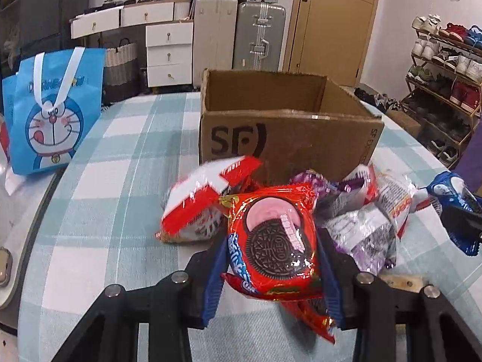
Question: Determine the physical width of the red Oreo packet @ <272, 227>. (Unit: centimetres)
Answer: 4.1 cm

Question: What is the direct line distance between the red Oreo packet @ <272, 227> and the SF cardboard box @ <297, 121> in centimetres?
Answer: 13.1 cm

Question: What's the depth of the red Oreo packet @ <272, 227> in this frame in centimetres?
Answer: 10.9 cm

